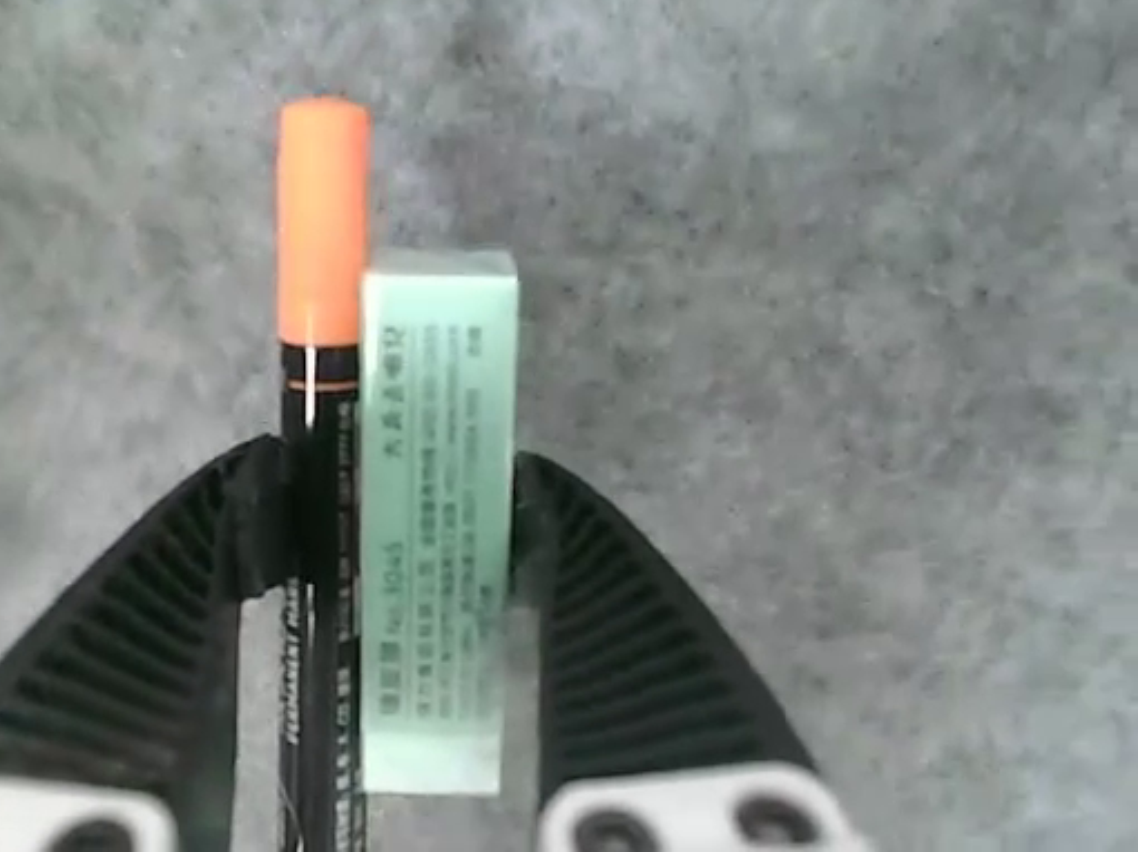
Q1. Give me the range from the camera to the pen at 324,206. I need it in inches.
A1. Approximately 4.5 in

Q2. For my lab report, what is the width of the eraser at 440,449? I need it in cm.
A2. Approximately 1.7 cm

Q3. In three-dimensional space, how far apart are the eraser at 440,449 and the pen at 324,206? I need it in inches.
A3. Approximately 1.2 in

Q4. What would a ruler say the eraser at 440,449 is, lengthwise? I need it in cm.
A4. Approximately 6.6 cm

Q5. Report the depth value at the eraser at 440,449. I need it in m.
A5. Approximately 0.114 m

